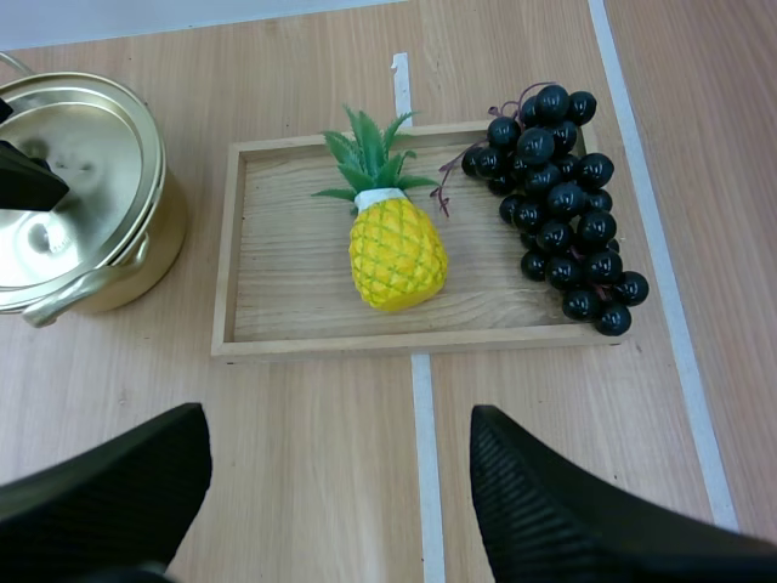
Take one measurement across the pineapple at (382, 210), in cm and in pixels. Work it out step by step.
Real size: about 13.1 cm
Edge pixels: (346, 107), (416, 304)
Size in the image = sqrt((416 - 346)^2 + (304 - 107)^2) = 209 px
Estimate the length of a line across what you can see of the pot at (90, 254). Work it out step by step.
Real size: about 15.8 cm
Edge pixels: (93, 75), (93, 311)
Size in the image = 311 - 75 = 236 px
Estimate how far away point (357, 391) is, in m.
0.308
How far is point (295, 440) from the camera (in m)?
0.302
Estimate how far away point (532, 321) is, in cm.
30.2
